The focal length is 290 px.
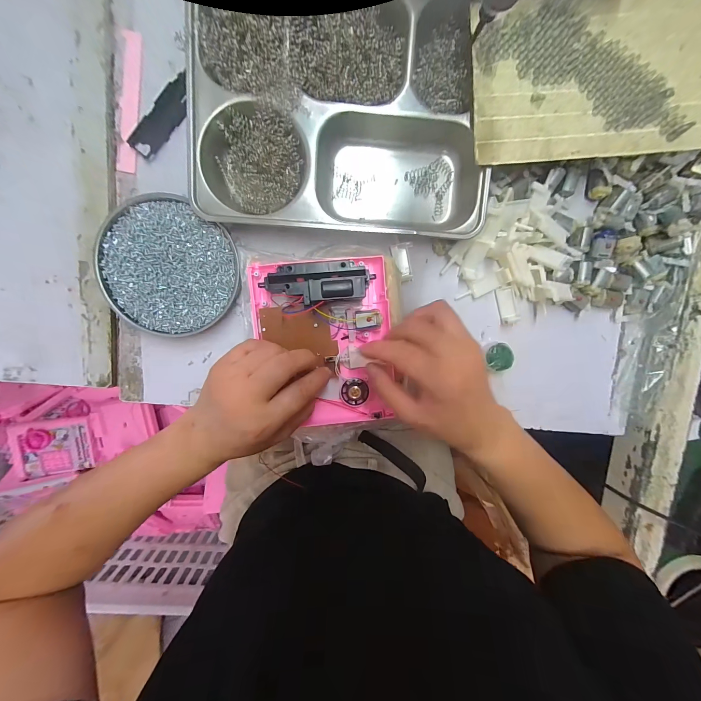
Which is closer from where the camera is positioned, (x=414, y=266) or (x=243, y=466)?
(x=414, y=266)

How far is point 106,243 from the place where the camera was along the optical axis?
28.6cm

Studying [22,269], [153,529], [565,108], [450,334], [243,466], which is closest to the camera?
[450,334]

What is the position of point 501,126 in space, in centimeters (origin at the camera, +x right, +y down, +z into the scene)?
(13.9, -20.7, 27.2)

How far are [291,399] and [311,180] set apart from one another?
0.21m

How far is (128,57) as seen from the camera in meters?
0.28

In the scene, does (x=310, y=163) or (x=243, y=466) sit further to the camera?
(x=243, y=466)

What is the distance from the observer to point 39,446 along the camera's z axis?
2.223 ft

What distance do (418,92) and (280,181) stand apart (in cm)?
15.5

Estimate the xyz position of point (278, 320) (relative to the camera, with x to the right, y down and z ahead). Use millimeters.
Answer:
(-71, -30, 290)

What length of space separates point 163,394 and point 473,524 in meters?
0.56

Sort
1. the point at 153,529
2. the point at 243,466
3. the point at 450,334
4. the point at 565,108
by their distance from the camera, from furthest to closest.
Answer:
the point at 153,529 > the point at 243,466 > the point at 565,108 > the point at 450,334

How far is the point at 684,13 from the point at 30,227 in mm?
646

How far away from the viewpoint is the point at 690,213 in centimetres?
30.4

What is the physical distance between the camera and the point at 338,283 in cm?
26.1

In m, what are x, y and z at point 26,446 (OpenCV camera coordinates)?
(-0.734, 0.216, 0.666)

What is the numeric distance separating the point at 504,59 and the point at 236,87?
0.24m

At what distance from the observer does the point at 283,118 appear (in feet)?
0.88

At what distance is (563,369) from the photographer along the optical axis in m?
0.36

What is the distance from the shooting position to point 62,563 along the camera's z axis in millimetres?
245

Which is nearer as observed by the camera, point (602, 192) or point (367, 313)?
point (367, 313)

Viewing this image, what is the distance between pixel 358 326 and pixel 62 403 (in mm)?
853

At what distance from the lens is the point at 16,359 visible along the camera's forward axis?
1.013ft
